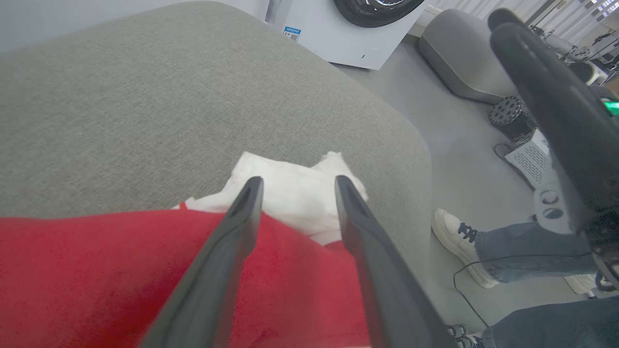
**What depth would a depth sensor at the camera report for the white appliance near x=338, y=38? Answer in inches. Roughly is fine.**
47 in

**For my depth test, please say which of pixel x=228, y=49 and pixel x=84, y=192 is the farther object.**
pixel x=228, y=49

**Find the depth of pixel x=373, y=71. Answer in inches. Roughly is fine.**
58 in

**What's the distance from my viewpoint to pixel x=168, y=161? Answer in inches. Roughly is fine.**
8 in

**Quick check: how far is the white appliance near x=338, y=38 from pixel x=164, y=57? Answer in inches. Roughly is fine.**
43 in

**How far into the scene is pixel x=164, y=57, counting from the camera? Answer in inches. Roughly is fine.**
11 in

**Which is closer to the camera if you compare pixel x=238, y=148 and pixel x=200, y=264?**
pixel x=200, y=264

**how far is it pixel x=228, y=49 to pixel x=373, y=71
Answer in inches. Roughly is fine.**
53 in

